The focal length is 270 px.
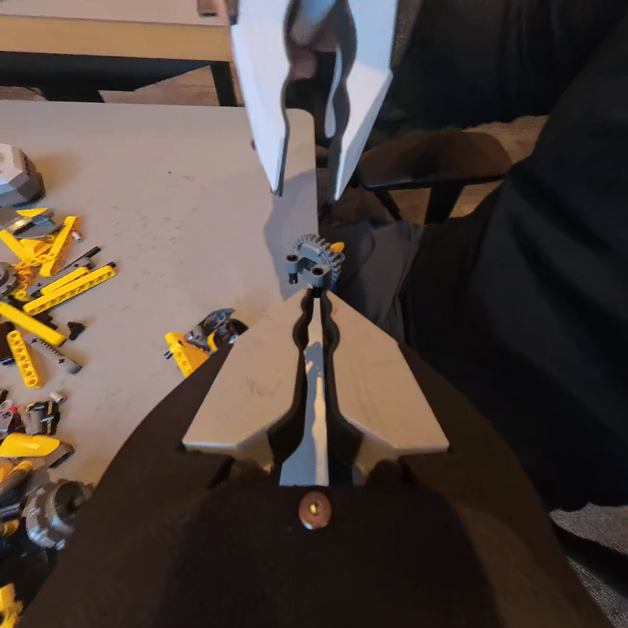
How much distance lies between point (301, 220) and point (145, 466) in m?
0.280

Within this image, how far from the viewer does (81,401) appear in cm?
21.7

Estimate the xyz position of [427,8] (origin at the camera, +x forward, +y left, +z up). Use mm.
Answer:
(249, -102, 275)

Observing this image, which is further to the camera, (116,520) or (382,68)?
(382,68)

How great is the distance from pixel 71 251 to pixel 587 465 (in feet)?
1.618

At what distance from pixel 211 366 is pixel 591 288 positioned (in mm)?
242

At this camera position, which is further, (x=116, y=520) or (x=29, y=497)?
(x=29, y=497)

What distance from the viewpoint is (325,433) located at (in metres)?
0.213

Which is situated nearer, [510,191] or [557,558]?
[557,558]

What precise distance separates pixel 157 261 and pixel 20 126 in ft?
0.946

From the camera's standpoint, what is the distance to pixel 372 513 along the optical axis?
0.160ft

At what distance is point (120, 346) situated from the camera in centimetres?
23.7

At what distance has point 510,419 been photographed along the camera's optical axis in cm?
23.9

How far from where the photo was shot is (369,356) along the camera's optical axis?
0.089m

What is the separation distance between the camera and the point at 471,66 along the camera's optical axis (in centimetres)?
27.2

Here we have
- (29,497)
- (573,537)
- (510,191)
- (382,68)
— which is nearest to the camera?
(382,68)

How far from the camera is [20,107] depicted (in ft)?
1.202

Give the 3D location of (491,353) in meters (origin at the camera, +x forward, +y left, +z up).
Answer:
(0.241, -0.158, -0.035)

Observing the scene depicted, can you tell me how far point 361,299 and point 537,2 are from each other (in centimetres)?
31.1

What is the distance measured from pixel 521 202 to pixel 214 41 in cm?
37.6

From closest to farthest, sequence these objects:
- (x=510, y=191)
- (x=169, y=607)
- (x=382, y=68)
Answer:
(x=169, y=607), (x=382, y=68), (x=510, y=191)

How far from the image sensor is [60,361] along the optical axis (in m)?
0.223

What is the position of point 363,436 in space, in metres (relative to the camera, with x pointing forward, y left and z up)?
(0.066, -0.012, -0.030)
